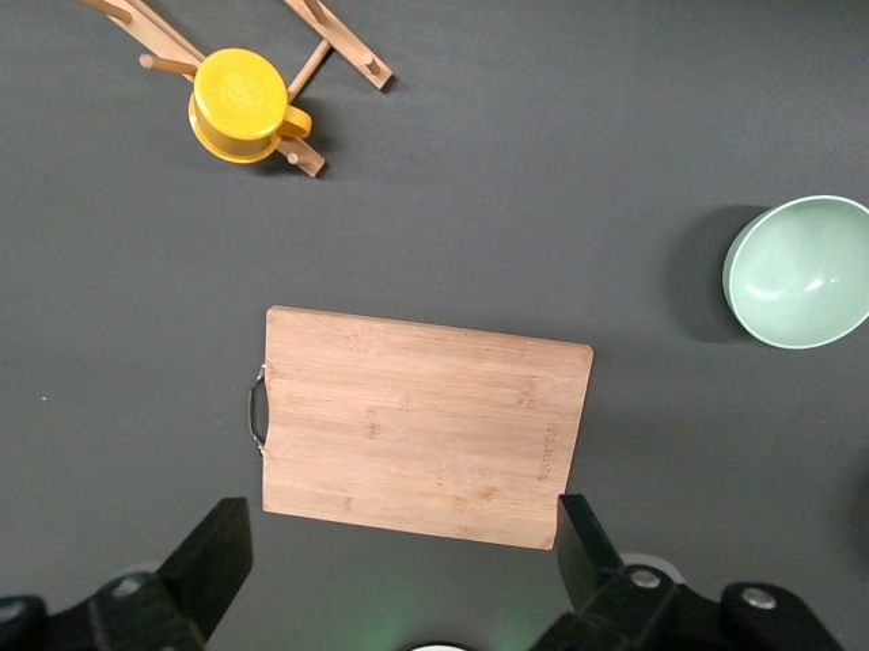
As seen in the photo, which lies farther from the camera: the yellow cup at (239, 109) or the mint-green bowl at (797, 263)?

The mint-green bowl

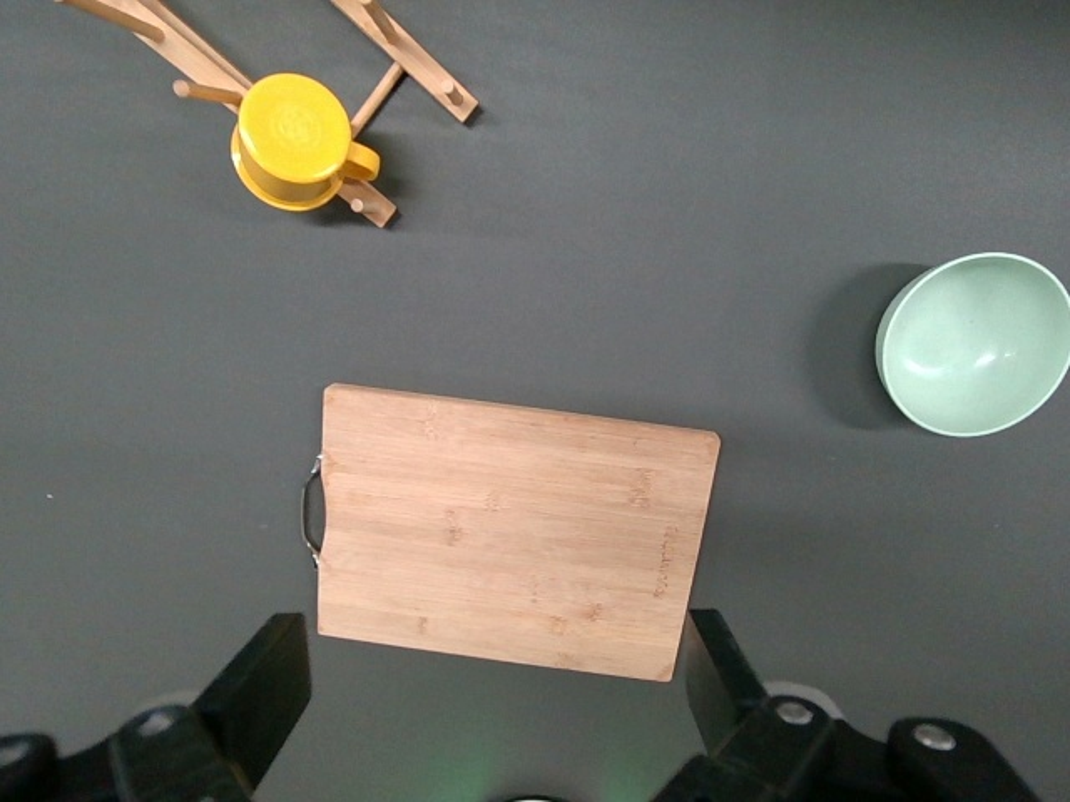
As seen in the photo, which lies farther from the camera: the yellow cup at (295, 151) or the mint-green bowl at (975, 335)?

The mint-green bowl

